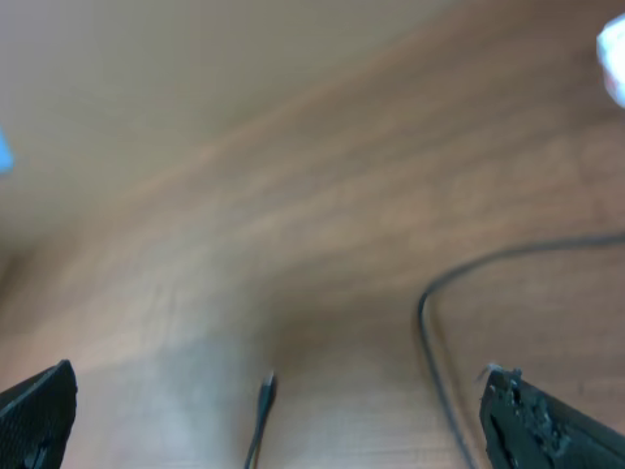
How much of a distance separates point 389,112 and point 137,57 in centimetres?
38.7

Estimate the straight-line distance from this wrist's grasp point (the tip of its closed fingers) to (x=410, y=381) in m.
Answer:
0.237

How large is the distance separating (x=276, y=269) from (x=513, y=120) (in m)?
0.267

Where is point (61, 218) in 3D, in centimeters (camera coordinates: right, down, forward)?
(-55.4, -3.6, 88.8)

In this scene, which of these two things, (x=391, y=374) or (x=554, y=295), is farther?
(x=391, y=374)

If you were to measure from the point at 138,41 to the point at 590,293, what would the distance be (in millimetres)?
615

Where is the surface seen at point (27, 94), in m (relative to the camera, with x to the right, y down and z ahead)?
(-0.467, -0.230, 0.652)

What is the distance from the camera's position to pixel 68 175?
789 mm

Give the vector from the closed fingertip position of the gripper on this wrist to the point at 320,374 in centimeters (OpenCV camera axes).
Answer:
(1.4, 8.1, 25.4)

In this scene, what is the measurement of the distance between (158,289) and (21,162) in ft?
1.512

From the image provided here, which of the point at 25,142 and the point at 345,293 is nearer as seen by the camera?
the point at 345,293

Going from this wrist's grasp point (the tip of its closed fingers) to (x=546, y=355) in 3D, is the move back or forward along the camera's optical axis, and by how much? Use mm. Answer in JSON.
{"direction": "forward", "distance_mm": 179}

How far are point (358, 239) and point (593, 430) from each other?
0.345 metres

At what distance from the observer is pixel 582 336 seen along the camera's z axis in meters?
0.270

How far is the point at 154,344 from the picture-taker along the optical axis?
49.0cm

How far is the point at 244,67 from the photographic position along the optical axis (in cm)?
62.2

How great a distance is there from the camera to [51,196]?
83.4cm

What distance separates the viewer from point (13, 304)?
31.95 inches

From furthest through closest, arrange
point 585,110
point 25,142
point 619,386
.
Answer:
1. point 25,142
2. point 585,110
3. point 619,386

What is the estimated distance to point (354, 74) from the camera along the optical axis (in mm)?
594

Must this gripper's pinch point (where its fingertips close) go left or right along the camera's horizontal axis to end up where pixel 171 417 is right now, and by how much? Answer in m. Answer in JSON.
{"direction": "left", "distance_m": 0.133}

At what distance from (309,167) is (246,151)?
0.152m

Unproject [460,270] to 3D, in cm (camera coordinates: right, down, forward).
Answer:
(11.4, 2.8, 33.9)

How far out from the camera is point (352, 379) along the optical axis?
33.2 centimetres

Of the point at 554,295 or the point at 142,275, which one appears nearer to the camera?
the point at 554,295

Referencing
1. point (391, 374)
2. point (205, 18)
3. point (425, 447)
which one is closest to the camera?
point (425, 447)

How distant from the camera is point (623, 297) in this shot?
0.889 ft
